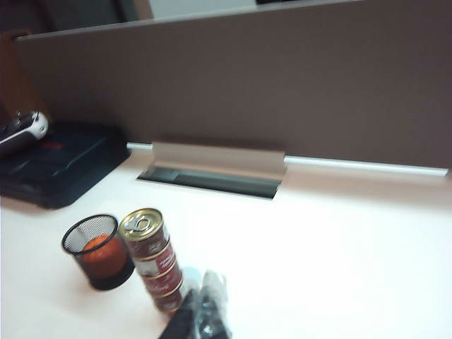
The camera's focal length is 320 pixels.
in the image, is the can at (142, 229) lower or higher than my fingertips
higher
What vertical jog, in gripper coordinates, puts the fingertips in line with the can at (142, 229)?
down by 187 millimetres
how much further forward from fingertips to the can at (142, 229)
231 millimetres
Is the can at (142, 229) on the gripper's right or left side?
left
